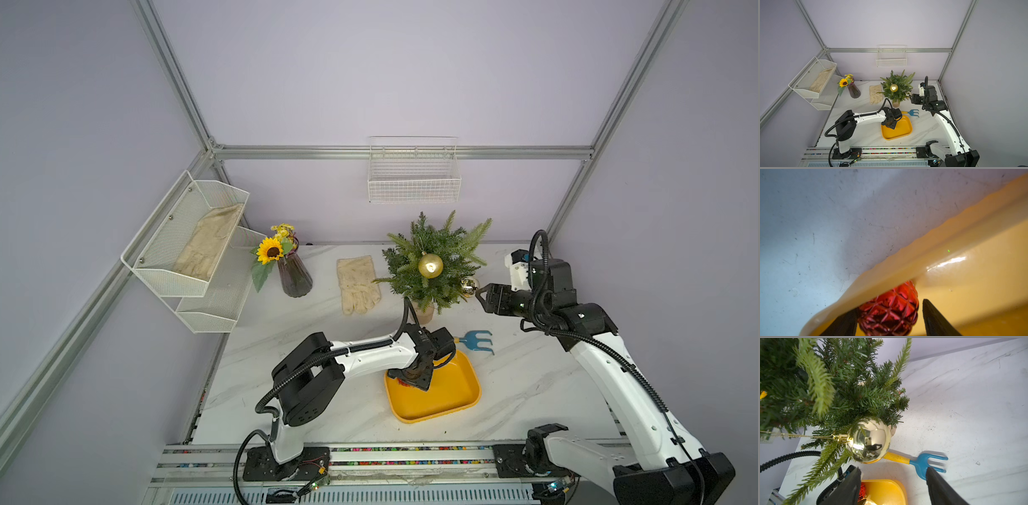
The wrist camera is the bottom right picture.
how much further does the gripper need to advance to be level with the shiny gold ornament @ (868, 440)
The forward distance from the fingertips along the approach axis to the shiny gold ornament @ (868, 440) is 0.027 m.
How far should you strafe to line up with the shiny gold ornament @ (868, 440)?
The sideways correction needed to align the end effector with the shiny gold ornament @ (868, 440) is 0.029 m to the left.
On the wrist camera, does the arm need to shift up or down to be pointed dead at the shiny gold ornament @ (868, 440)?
To line up on the shiny gold ornament @ (868, 440), the camera view shows the gripper should go up.
